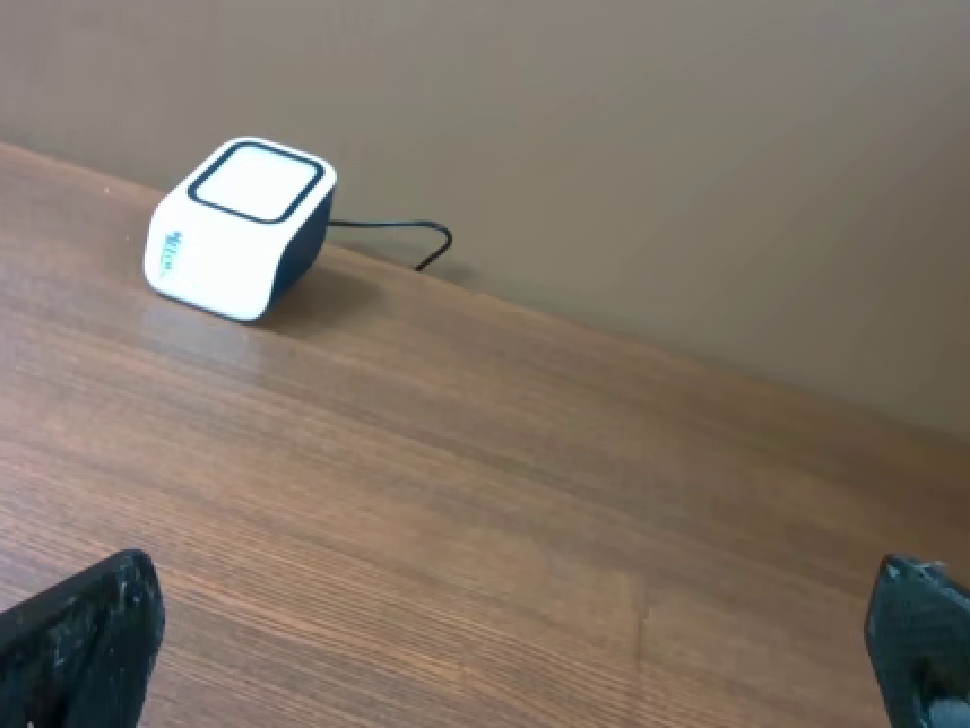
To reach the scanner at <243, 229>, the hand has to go left.
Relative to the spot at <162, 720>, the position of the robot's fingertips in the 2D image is higher.
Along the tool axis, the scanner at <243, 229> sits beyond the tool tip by 15 inches.
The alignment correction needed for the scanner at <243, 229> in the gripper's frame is 7 inches left and 3 inches down.
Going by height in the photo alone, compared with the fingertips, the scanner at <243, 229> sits higher.
